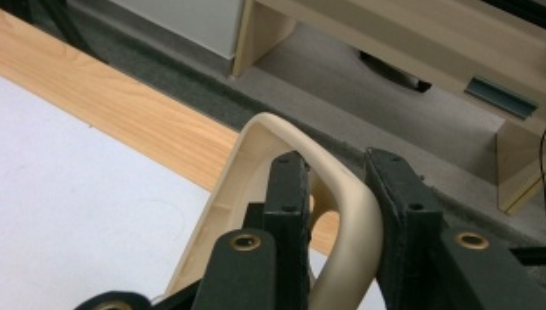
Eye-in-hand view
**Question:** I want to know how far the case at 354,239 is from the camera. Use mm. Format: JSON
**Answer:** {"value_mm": 81}

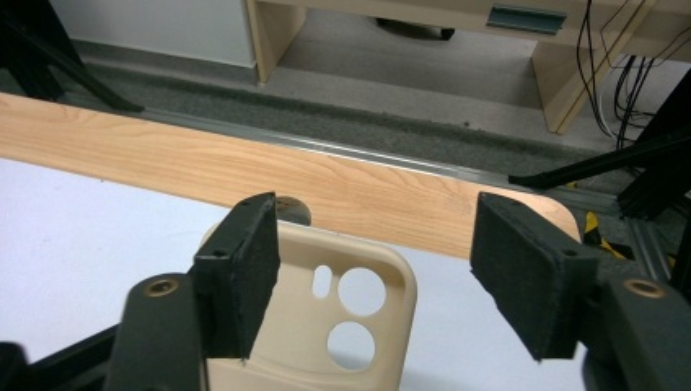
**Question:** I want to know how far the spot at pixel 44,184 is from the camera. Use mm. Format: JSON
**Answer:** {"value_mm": 284}

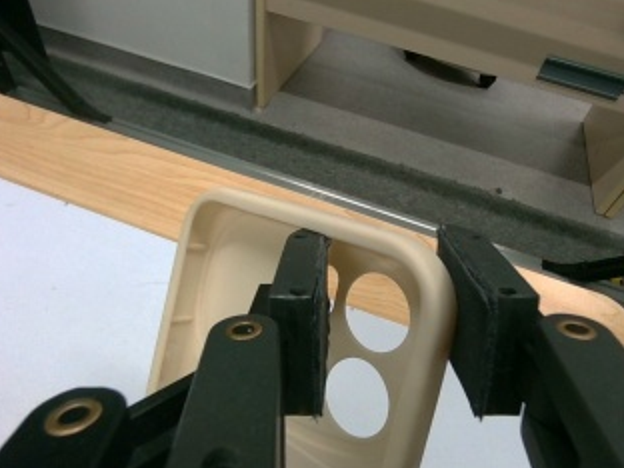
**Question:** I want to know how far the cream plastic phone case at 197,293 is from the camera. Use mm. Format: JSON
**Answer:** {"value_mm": 168}

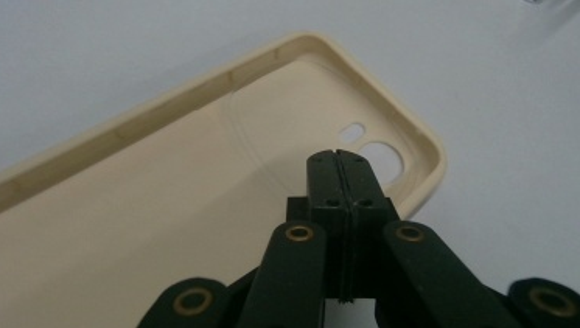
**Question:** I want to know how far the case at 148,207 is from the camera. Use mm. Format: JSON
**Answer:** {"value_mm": 105}

